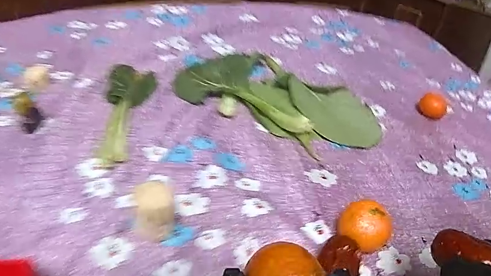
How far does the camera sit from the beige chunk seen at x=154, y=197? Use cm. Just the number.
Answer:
21.2
